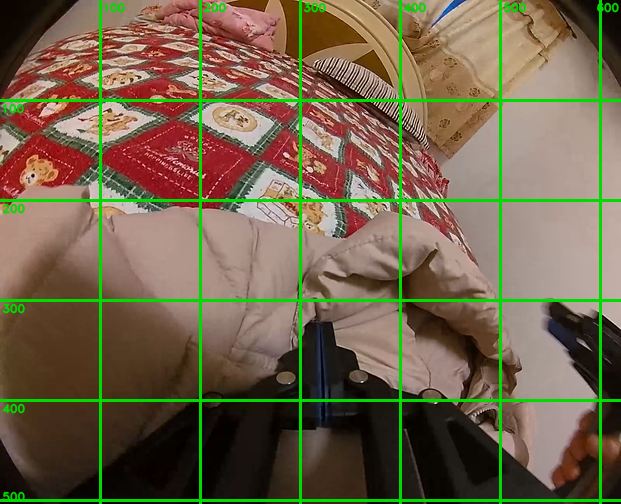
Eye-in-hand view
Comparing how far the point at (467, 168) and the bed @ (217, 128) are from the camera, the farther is the point at (467, 168).
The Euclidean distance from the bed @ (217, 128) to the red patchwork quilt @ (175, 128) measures 0.044 m.
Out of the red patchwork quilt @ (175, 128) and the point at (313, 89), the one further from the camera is the point at (313, 89).
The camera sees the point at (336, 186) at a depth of 0.245 m.
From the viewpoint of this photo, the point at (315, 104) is 0.414 m away.
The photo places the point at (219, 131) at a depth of 0.185 m.
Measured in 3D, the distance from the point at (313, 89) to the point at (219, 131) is 0.488 m.
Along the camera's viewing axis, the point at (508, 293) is 0.928 m out.
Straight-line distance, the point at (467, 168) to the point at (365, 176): 1.400 m.
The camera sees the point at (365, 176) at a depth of 0.308 m.
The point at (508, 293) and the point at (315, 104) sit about 1.262 m from each other.
